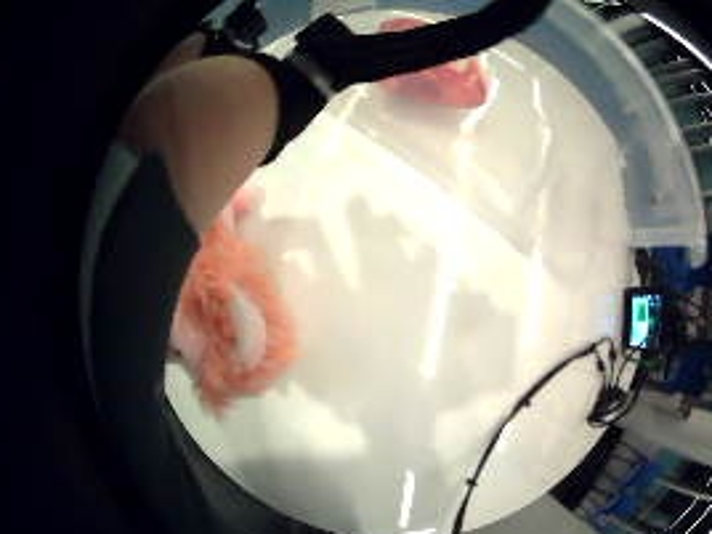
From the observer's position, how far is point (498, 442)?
176 millimetres

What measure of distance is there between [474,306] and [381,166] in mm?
162

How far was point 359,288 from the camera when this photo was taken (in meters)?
0.19

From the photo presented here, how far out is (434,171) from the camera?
187mm

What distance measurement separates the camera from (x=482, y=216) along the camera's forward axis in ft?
0.60

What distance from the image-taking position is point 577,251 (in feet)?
0.57

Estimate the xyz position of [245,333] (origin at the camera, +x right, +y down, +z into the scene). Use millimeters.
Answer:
(-112, 61, 196)

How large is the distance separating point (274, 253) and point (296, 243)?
0.91 inches

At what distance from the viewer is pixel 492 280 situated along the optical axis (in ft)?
0.60

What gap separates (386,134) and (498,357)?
25.9 centimetres

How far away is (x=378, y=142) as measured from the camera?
0.630ft

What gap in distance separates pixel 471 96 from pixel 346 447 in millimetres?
387

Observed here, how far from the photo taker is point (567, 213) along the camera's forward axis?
17.5 centimetres

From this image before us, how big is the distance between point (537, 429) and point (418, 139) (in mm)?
414

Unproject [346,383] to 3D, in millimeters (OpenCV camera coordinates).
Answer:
(-15, 110, 191)

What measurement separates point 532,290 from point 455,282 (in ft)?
0.32

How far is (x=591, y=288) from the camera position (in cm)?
17.3

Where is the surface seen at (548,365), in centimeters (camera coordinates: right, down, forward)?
(22.8, 12.5, 17.4)
